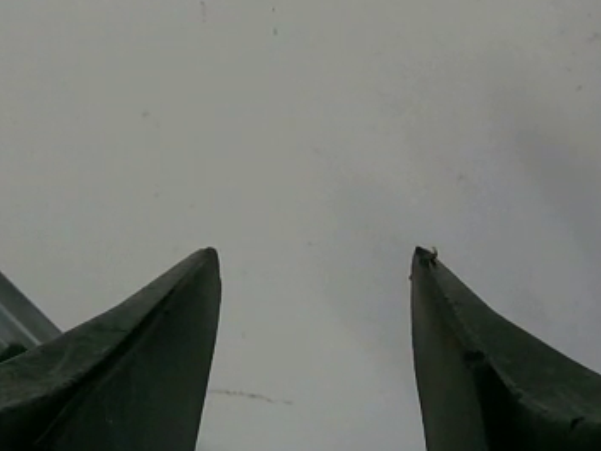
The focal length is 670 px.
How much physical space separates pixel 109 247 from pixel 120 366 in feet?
1.004

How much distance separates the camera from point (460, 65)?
30.7 cm

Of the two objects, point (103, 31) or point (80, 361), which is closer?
point (80, 361)

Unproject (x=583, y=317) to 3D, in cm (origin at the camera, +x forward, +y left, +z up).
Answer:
(36.0, -15.4, -5.0)

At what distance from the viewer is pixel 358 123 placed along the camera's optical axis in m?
0.327

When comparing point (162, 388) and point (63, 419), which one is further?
point (162, 388)

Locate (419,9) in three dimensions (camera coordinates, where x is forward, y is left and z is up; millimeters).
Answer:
(298, -54, 99)

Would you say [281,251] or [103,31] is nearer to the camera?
[103,31]

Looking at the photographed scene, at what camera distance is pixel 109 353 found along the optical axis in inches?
3.59

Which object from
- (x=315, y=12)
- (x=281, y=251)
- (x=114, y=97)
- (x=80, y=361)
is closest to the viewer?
(x=80, y=361)

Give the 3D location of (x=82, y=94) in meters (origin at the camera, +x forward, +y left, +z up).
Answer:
(0.341, 0.110, 0.067)

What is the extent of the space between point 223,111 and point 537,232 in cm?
17.1

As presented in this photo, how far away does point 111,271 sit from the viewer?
0.389m

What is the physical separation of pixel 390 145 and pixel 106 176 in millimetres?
151

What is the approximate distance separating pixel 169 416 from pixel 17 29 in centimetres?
28.1

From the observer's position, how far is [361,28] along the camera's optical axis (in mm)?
306

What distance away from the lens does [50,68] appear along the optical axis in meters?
0.337

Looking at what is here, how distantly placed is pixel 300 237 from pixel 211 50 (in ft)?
0.355

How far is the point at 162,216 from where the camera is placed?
1.206 feet

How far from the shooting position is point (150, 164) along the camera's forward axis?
35.3 cm

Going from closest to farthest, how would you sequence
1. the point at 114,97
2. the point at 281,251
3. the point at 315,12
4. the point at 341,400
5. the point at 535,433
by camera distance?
1. the point at 535,433
2. the point at 315,12
3. the point at 114,97
4. the point at 281,251
5. the point at 341,400

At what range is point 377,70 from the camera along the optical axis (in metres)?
0.314
